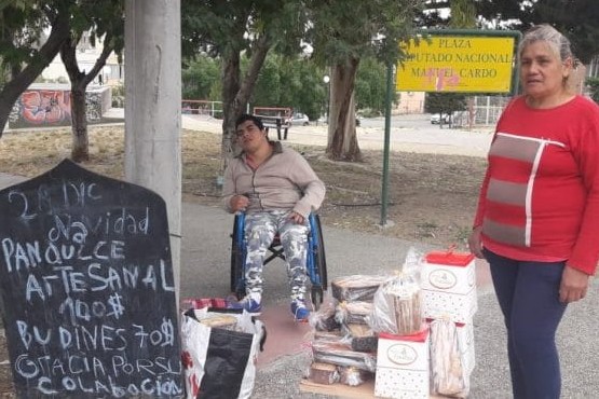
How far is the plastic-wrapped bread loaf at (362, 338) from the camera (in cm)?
283.8
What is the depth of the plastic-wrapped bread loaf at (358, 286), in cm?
322.5
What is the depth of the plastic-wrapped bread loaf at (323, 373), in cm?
277.9
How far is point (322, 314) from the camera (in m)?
3.070
